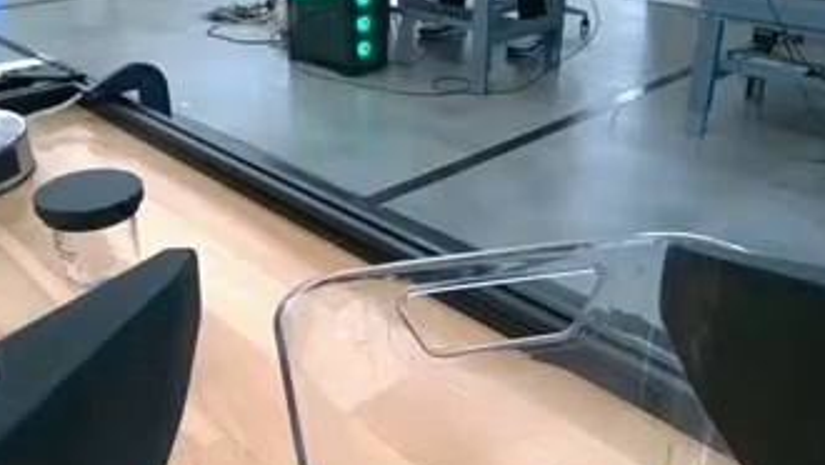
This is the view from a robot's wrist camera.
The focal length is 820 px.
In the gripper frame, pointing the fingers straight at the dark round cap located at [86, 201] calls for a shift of 129 millimeters to the left and 87 millimeters down.
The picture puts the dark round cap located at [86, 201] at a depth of 347 millimeters.
